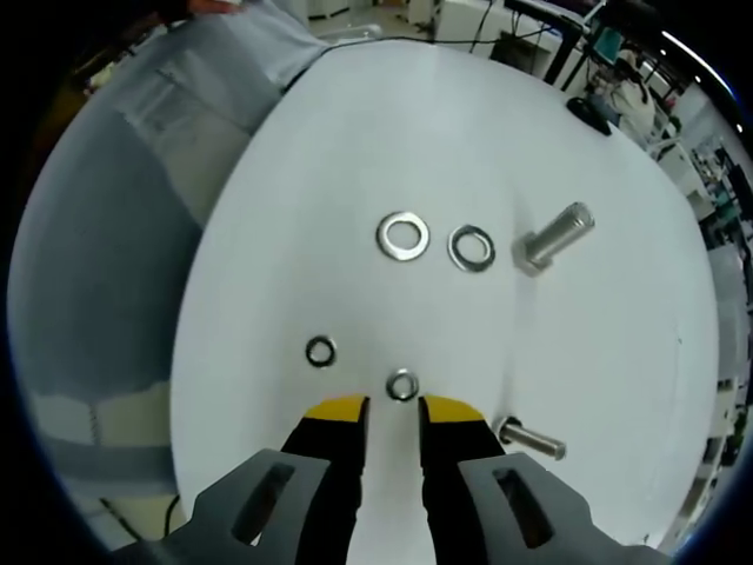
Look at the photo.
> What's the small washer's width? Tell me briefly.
The small washer is roughly 0.7 inches across.
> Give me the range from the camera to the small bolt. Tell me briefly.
Seen from the camera, the small bolt lies at a depth of 3.8 inches.
